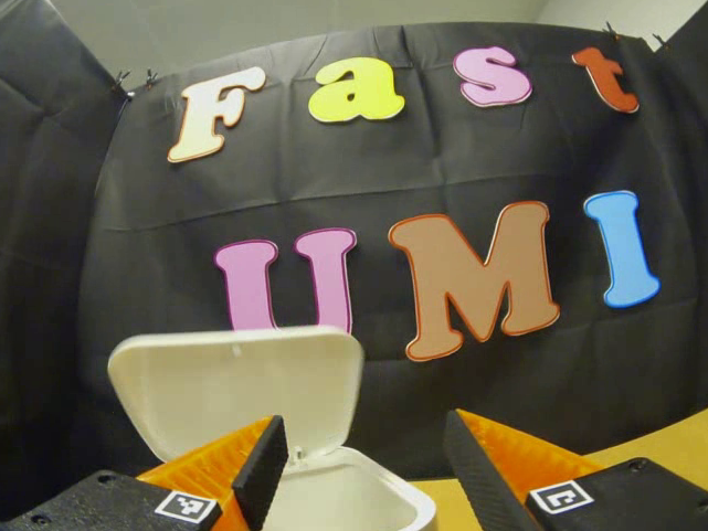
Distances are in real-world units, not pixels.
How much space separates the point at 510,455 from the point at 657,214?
0.799 metres

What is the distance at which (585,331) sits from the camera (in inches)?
23.01

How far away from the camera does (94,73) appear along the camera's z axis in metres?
0.622

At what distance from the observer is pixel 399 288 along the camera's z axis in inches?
25.38

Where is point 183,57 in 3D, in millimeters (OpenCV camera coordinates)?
(-1136, -1525, 1706)

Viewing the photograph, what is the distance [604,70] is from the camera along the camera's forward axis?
0.606 m

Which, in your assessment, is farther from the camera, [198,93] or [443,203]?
[198,93]

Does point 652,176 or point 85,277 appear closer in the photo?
point 652,176

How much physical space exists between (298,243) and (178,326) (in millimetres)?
357

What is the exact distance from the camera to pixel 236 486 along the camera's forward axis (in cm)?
8.2

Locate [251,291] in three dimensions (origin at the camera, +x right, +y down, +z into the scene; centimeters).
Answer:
(-21.0, 6.3, 69.2)

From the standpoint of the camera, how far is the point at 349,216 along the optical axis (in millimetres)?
679

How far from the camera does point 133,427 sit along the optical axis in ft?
2.135

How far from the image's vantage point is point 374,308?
2.124 ft

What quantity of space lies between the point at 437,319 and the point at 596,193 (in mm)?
456

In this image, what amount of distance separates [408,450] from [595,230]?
2.114ft

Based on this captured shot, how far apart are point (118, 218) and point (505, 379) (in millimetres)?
988

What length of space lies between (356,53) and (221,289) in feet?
2.445

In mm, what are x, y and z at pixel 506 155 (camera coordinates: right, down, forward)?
(314, -255, 636)

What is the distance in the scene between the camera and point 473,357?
615mm

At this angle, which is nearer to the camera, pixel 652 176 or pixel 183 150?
pixel 652 176
